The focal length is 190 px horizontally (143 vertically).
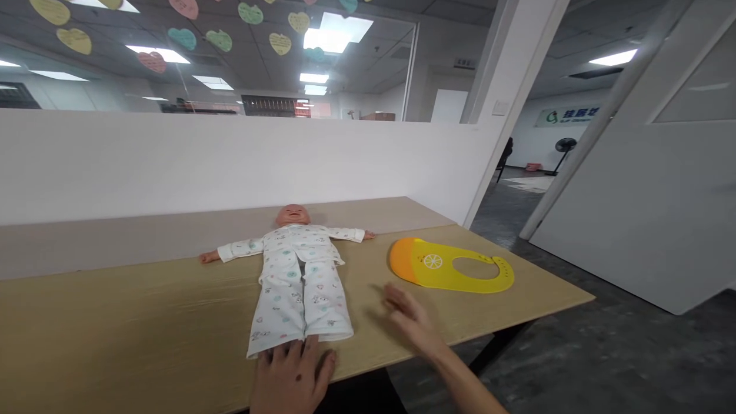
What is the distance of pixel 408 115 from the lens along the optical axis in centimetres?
225.6

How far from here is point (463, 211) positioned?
4.528 ft

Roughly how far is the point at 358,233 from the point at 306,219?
190 millimetres

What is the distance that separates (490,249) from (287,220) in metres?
0.642

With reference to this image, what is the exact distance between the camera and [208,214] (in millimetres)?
616

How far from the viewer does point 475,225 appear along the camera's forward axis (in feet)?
7.253

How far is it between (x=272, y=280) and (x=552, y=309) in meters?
0.575

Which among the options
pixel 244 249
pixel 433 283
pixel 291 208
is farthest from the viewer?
pixel 291 208

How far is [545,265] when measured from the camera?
65.84 inches

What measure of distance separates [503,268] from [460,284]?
0.518ft

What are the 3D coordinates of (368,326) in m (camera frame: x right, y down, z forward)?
(-0.001, 0.288, 0.352)

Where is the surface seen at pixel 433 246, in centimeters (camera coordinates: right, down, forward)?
(20.0, 16.5, 62.0)

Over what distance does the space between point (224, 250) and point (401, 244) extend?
20.32 inches

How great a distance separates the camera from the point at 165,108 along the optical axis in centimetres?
345.2

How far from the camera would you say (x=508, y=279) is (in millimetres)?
502

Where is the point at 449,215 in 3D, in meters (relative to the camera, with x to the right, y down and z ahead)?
(0.554, 0.075, 1.385)

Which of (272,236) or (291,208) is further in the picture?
(291,208)

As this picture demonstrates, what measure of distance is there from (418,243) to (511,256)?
26.1cm

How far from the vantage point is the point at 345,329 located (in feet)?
1.077

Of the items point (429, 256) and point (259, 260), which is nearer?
point (259, 260)

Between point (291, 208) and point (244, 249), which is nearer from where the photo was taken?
point (244, 249)

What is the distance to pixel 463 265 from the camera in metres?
0.547

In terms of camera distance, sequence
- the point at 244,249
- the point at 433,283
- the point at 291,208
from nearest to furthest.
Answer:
the point at 433,283
the point at 244,249
the point at 291,208
